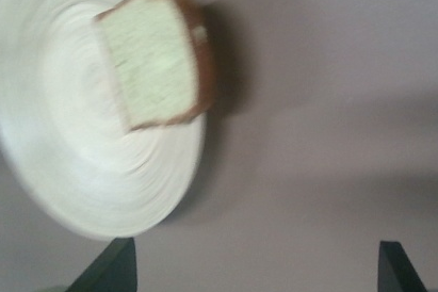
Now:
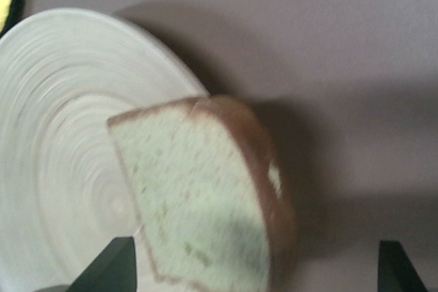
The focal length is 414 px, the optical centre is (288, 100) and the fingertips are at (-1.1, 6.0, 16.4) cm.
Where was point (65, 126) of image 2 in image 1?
[62, 28]
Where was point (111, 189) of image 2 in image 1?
[95, 76]
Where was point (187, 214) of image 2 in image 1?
[148, 70]
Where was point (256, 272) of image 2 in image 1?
[187, 93]
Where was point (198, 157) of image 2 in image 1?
[154, 26]
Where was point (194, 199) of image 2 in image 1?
[152, 57]
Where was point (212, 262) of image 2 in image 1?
[164, 100]
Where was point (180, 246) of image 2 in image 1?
[144, 95]
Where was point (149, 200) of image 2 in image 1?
[125, 70]
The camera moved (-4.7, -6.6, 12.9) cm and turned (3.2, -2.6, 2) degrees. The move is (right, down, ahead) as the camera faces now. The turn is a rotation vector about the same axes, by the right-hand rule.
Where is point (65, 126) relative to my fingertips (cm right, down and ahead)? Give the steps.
In image 1: (62, 28)
Lens distortion: small
Without the rotation = (62, 28) rotated by (-3.2, 2.6, -2) degrees = (85, 60)
Shift in y = 60 - 126 = -66 px
Pixels from centre = 60 - 100 = -40 px
Depth = (focal length × move down - pixels from centre × move ahead) / shift = (414 × (-6.6) - (-40) × 12.9) / (-66) = (-2732.4 - (-516)) / (-66) = -2216.4 / (-66) = 33.6 cm
Right of the camera ≈ -18.3 cm
Down from the camera ≈ 2.1 cm
Offset = (right, down, depth) - fingertips = (-18.3, 2.1, 33.6) - (-1.1, 6.0, 16.4) = (-17.2, -3.9, 17.2) cm
Would closing now pinch that exact spot? no
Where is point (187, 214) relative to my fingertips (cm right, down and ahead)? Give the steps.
In image 1: (148, 70)
Lens distortion: small
Without the rotation = (148, 70) rotated by (-3.2, 2.6, -2) degrees = (168, 98)
Shift in y = 98 - 214 = -116 px
Pixels from centre = 98 - 100 = -2 px
Depth = (focal length × move down - pixels from centre × move ahead) / shift = (414 × (-6.6) - (-2) × 12.9) / (-116) = (-2732.4 - (-25.8)) / (-116) = -2706.6 / (-116) = 23.3 cm
Right of the camera = (x - centre x) × depth / focal length = (187 - 288) × 23.3 / 414 = -5.7 cm
Down from the camera = (y - centre y) × depth / focal length = (214 - 100) × 23.3 / 414 = 6.4 cm
Offset = (right, down, depth) - fingertips = (-5.7, 6.4, 23.3) - (-1.1, 6.0, 16.4) = (-4.6, 0.4, 6.9) cm
Would closing now pinch that exact spot? no
